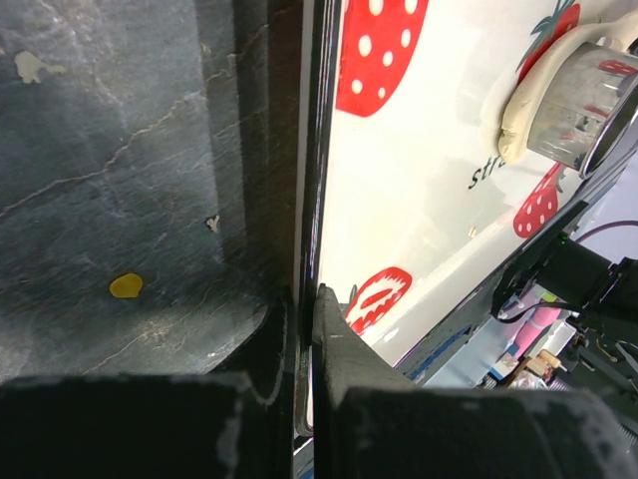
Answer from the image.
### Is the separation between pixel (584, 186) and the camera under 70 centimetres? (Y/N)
Y

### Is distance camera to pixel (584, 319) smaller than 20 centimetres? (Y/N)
N

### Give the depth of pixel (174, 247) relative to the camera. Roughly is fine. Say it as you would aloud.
Ten centimetres

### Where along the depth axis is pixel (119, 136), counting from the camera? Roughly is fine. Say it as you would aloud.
Eight centimetres

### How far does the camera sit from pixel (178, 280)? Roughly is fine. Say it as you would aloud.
Eleven centimetres

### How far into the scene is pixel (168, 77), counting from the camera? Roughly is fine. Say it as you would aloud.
Eight centimetres

